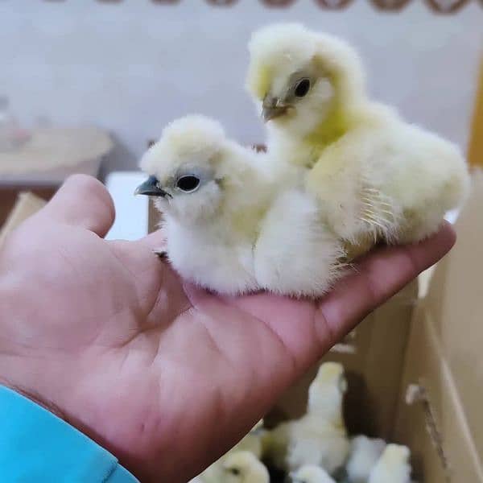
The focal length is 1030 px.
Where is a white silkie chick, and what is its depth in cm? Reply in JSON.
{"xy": [350, 141], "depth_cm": 34.6}
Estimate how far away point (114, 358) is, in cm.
34.5
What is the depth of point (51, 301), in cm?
35.1
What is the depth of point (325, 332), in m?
0.362
